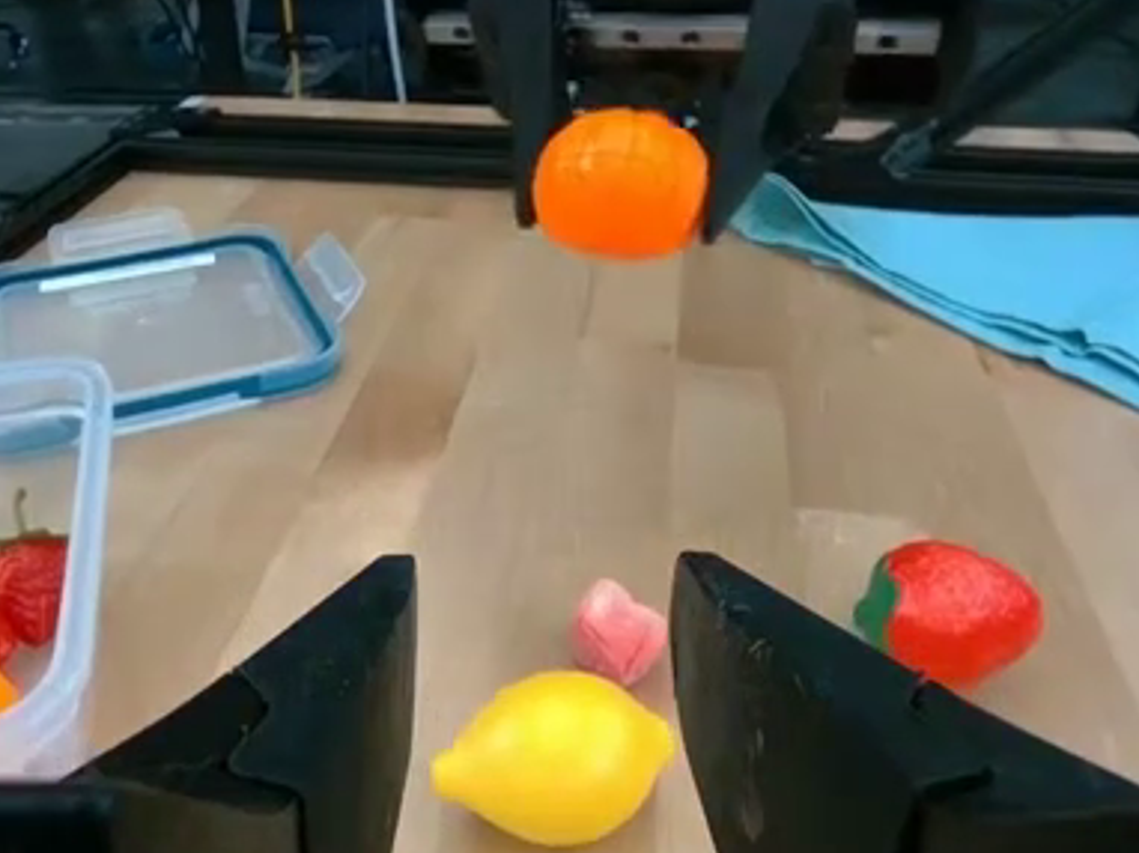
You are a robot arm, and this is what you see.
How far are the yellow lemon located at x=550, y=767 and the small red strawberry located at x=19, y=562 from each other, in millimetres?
Approximately 185 millimetres.
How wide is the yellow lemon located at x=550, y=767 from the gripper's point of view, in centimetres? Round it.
Approximately 5 centimetres.
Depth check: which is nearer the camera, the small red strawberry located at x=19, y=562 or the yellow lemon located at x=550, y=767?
The yellow lemon.
